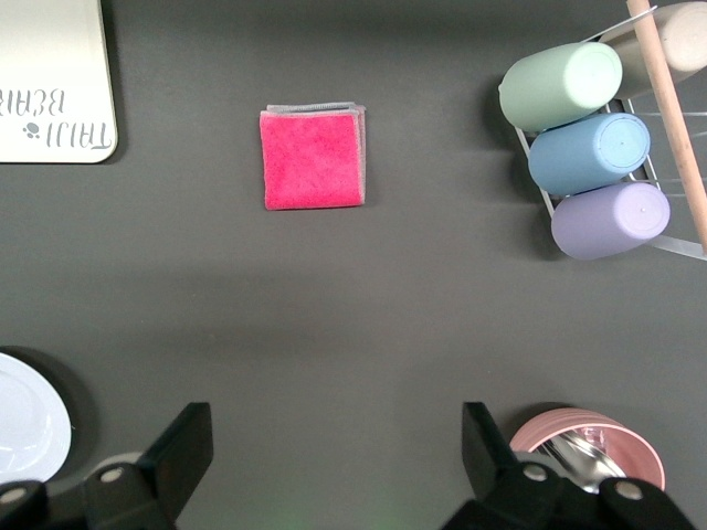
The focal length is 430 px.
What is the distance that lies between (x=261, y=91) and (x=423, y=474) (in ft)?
1.87

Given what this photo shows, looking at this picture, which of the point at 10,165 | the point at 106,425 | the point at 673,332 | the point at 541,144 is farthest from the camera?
the point at 106,425

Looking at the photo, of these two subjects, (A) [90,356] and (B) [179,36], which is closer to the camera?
(B) [179,36]

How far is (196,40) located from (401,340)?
0.45 meters

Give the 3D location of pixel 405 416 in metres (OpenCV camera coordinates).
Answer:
(0.070, 0.214, 0.607)

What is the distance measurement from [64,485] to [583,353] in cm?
78.3

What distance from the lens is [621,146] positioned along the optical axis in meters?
0.37

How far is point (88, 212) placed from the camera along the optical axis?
54.3 cm

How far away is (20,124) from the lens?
20.30 inches

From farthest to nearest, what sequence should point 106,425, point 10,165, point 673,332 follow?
point 106,425, point 673,332, point 10,165

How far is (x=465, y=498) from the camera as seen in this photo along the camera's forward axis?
24.90 inches

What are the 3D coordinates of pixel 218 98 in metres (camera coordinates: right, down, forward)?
(-0.166, -0.201, 0.510)

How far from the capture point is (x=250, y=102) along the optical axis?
51.1 cm

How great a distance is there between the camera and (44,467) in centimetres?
59.6

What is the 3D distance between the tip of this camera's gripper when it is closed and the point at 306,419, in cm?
47.7

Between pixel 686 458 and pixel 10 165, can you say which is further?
pixel 686 458

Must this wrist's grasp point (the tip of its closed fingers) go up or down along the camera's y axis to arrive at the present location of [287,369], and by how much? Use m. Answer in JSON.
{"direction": "down", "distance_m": 0.083}

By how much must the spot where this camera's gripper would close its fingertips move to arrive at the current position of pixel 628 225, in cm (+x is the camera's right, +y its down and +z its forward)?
(25.9, -9.7, 22.4)

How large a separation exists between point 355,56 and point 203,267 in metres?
0.32

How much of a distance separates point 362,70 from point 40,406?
24.67 inches

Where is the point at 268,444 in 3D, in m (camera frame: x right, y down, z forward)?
(-0.128, 0.259, 0.619)

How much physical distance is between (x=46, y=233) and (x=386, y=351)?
0.47 m

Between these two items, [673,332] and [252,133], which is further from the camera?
[673,332]

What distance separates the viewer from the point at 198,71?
503 mm

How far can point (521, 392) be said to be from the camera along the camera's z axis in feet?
1.96

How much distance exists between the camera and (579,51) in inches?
14.00

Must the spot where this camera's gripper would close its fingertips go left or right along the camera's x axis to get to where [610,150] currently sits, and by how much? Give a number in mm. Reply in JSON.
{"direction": "right", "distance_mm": 234}
